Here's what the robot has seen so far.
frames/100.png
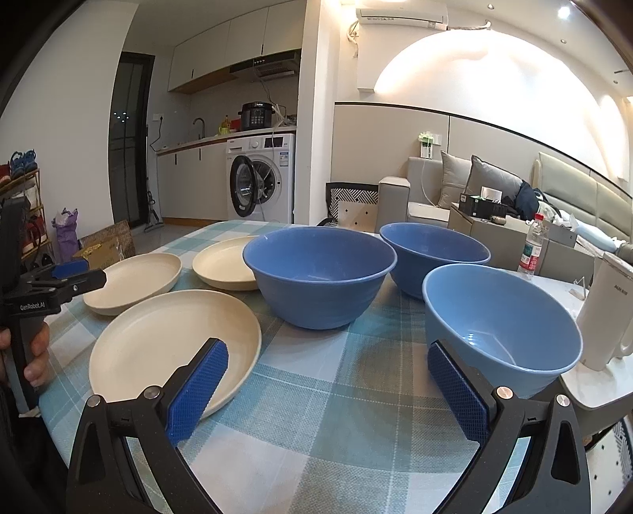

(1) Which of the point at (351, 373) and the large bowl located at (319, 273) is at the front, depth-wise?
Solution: The point at (351, 373).
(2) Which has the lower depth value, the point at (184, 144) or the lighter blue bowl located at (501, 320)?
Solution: The lighter blue bowl located at (501, 320).
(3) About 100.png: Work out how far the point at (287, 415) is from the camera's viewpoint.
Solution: 169 millimetres.
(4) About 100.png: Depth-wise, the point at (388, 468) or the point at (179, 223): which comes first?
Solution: The point at (388, 468).
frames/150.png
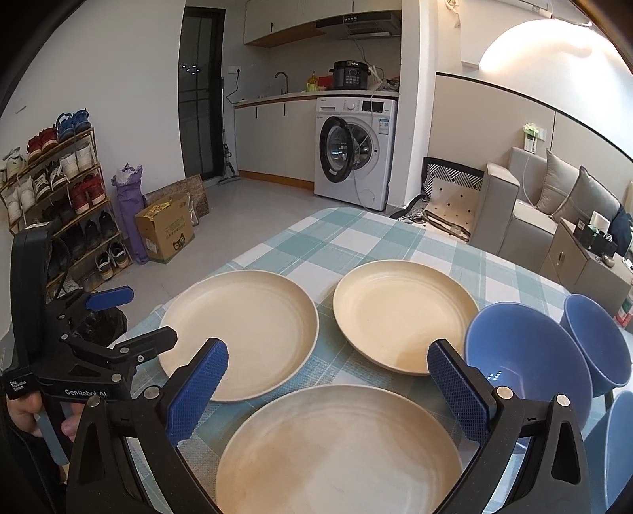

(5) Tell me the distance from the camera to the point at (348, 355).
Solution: 260 millimetres.
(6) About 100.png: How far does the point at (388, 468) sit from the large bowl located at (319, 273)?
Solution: 255 millimetres.
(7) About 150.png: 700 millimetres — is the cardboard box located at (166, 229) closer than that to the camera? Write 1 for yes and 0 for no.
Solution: 0
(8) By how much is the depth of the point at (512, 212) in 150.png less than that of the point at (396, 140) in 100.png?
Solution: 811 millimetres.
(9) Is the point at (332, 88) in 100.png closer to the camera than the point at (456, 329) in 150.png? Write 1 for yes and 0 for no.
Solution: 0
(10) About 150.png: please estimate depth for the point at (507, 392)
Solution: 61 millimetres.
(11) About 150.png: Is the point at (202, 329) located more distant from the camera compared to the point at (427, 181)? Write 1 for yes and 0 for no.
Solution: 0
